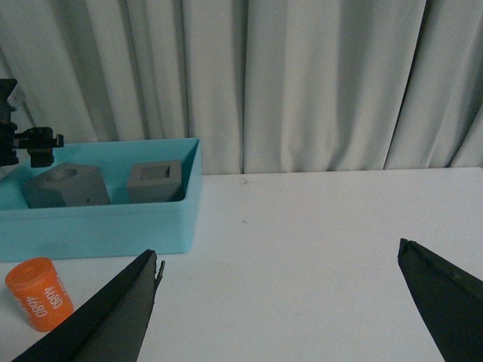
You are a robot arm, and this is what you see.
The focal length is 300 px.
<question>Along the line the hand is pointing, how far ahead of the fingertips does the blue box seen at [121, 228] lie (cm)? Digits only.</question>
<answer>26.6</answer>
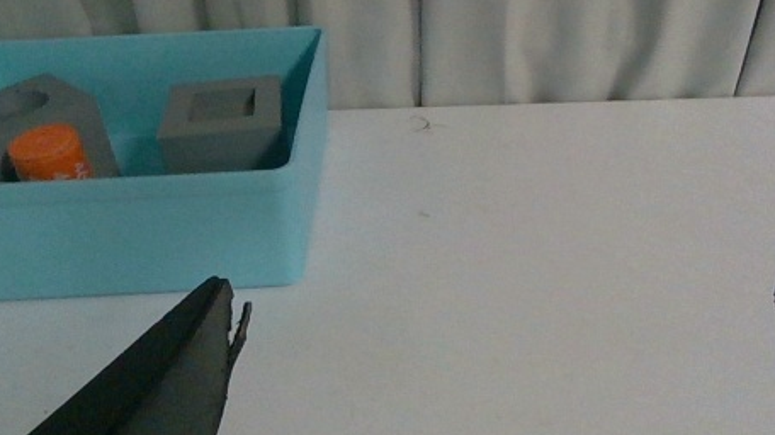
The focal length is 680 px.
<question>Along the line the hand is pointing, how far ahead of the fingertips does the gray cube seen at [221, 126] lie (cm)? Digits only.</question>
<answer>35.6</answer>
